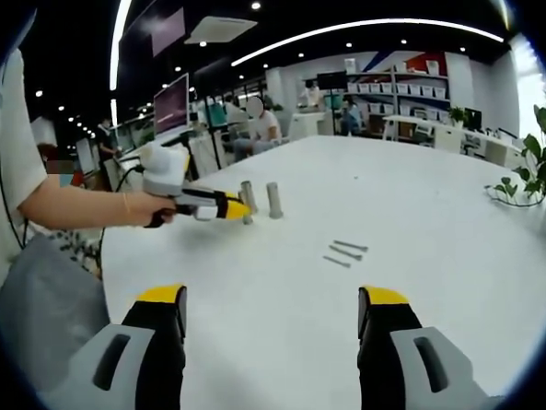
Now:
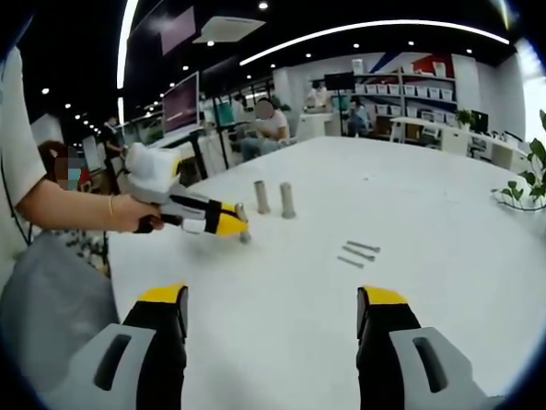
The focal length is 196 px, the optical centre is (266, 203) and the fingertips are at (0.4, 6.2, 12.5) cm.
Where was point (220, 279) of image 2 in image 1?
[213, 278]
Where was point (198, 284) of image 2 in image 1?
[194, 283]
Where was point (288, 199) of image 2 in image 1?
[275, 199]
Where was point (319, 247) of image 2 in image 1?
[307, 247]
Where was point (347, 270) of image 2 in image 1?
[334, 270]
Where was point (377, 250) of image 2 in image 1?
[364, 249]
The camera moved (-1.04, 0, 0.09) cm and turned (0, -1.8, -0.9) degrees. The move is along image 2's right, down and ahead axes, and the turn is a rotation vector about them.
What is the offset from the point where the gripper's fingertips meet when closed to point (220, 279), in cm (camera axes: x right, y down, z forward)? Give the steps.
Match in image 1: (213, 278)
Lens distortion: small
Without the rotation = (213, 278) rotated by (0, 1.8, 0.9) degrees = (218, 277)
Disparity in x = 218 − 220 = -2 px, too small to triangulate
Depth ≈ 24.6 cm
Right of the camera ≈ -6.2 cm
Down from the camera ≈ 10.4 cm
From the fingertips = (right, down, depth) − fingertips = (-6.2, 10.4, 24.6) − (0.4, 6.2, 12.5) = (-6.6, 4.2, 12.1) cm
Between the fingers? no
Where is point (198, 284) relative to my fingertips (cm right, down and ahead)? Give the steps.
Match in image 1: (194, 283)
Lens distortion: too large to triangulate
Depth ≈ 24.2 cm
Right of the camera ≈ -9.3 cm
Down from the camera ≈ 11.2 cm
From the fingertips = (right, down, depth) − fingertips = (-9.3, 11.2, 24.2) − (0.4, 6.2, 12.5) = (-9.7, 5.0, 11.7) cm
Between the fingers? no
